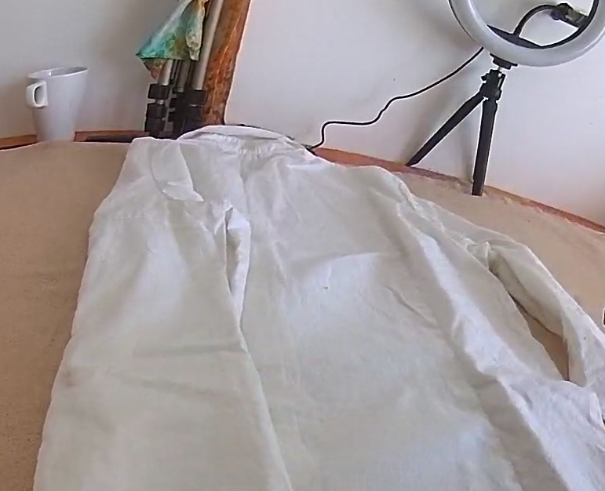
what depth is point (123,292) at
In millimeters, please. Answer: 280 mm
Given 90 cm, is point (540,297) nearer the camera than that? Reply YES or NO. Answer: YES
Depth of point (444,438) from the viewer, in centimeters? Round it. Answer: 23 cm
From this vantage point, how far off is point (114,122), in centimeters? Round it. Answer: 65 cm
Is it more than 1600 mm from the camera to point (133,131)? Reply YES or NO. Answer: NO
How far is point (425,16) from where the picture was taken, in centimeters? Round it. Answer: 64 cm
